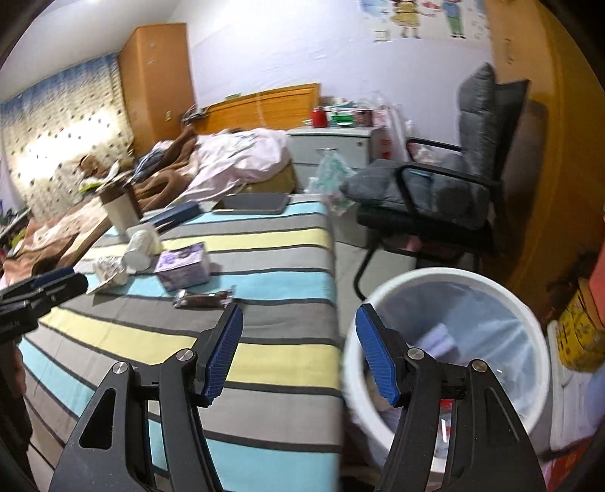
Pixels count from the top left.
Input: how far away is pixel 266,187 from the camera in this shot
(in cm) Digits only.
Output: 101.4
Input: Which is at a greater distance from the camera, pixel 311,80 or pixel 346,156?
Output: pixel 311,80
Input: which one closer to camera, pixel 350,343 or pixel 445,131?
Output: pixel 350,343
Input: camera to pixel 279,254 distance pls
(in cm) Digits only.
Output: 32.4
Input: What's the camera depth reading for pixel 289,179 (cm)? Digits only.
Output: 110.3
